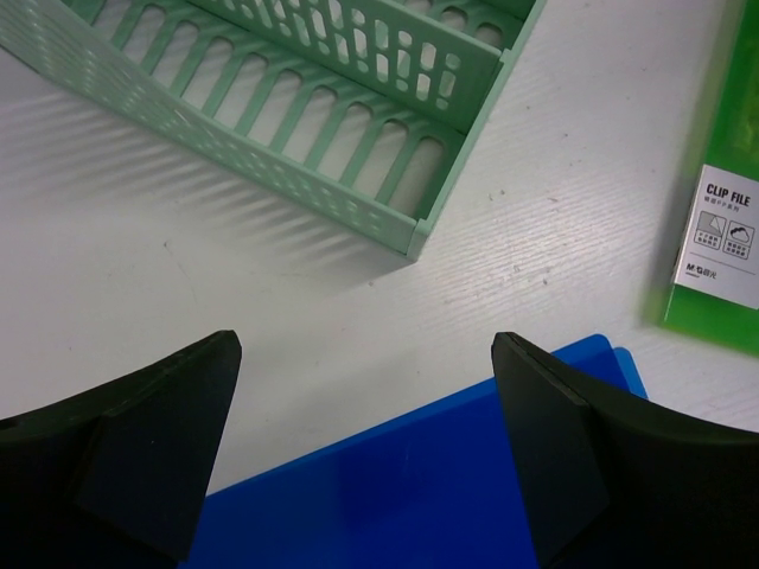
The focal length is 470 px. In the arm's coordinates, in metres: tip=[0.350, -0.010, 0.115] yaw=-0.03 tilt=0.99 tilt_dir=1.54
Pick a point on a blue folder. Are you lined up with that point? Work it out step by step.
Blue folder: pixel (418, 492)
Going straight down, the gripper lands at: (375, 340)
Gap right in the image ≈ 0.024 m
Gap up in the image ≈ -0.083 m
Image right, in the arm's axes = (cos(yaw), sin(yaw)) = (cos(-0.03), sin(-0.03)) = (1.000, -0.030)
Image up, in the arm's axes = (-sin(yaw), cos(yaw)) = (0.030, 1.000)
Move = gap right × image right + gap up × image up = 0.024 × (1.000, -0.030) + (-0.083) × (0.030, 1.000) = (0.022, -0.084) m
Goal = tip + move = (0.350, -0.010) + (0.022, -0.084) = (0.372, -0.094) m
Length of the move = √(0.022² + (-0.084)²) = 0.087 m
Lined up (within 0.02 m)? 0.087 ≥ 0.02, so no
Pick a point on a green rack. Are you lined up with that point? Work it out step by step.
Green rack: pixel (428, 71)
Going straight down, the gripper lands at: (375, 340)
Gap right in the image ≈ 0.029 m
Gap up in the image ≈ 0.130 m
Image right, in the arm's axes = (cos(yaw), sin(yaw)) = (cos(-0.03), sin(-0.03)) = (1.000, -0.030)
Image up, in the arm's axes = (-sin(yaw), cos(yaw)) = (0.030, 1.000)
Move = gap right × image right + gap up × image up = 0.029 × (1.000, -0.030) + 0.130 × (0.030, 1.000) = (0.033, 0.129) m
Goal = tip + move = (0.350, -0.010) + (0.033, 0.129) = (0.383, 0.119) m
Length of the move = √(0.033² + 0.129²) = 0.133 m
Lined up (within 0.02 m)? 0.133 ≥ 0.02, so no
